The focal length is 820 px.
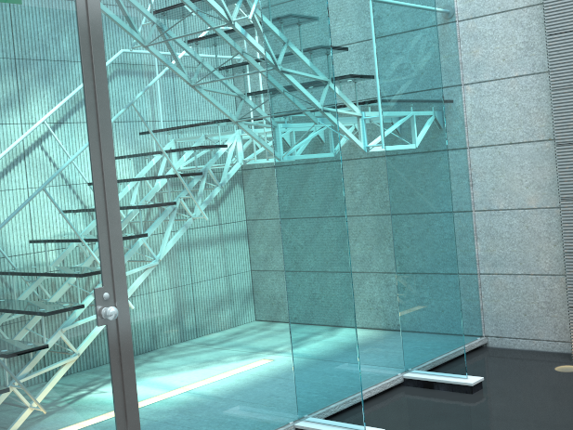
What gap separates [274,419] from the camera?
3.78m

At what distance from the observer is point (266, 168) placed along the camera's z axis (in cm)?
380

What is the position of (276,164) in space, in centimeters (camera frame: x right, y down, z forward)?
(-5, -23, 384)

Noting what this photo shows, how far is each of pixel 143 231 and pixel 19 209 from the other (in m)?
0.56

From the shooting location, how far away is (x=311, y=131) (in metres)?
3.69

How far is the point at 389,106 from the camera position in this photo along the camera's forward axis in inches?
178

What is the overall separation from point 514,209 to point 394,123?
1.13 metres

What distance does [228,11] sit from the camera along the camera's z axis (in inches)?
143

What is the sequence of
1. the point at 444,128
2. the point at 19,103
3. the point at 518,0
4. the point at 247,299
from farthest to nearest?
the point at 518,0, the point at 444,128, the point at 247,299, the point at 19,103

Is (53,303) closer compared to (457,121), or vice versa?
(53,303)

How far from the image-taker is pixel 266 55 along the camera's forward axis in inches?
150

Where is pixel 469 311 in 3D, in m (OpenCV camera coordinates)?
(1.14, 0.60, 5.22)

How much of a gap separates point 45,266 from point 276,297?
4.12ft

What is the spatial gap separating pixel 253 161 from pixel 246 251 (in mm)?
410

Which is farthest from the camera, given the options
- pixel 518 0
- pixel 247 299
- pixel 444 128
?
pixel 518 0

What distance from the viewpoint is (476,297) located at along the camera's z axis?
530 cm

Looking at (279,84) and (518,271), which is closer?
(279,84)

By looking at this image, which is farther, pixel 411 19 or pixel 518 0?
pixel 518 0

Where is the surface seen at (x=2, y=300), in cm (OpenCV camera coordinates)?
(-96, 29, 275)

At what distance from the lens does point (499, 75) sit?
5.11m

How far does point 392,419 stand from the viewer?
401cm

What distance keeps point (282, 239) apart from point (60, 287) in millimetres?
1231

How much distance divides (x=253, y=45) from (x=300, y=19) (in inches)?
10.0
